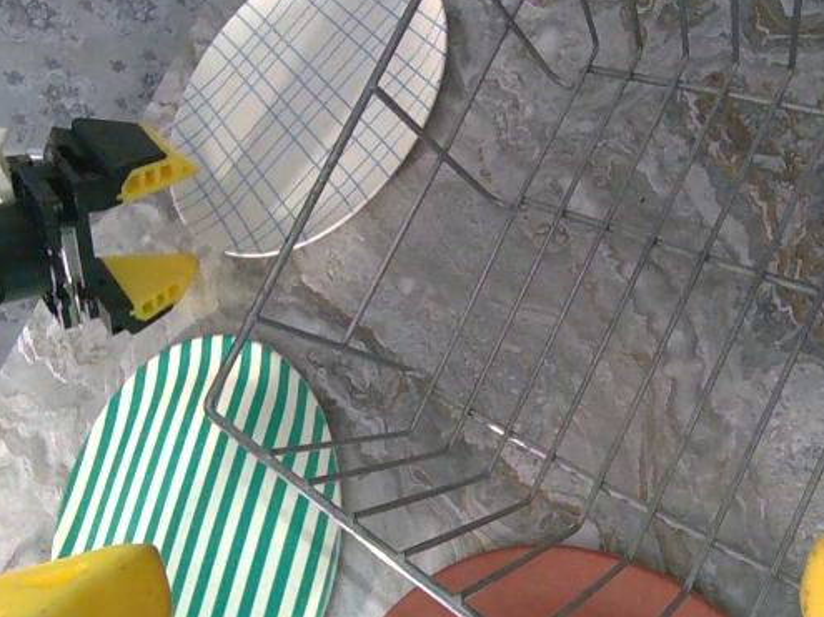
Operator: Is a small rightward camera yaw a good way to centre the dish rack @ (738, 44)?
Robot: yes
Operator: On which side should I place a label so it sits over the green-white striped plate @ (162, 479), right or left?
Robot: left
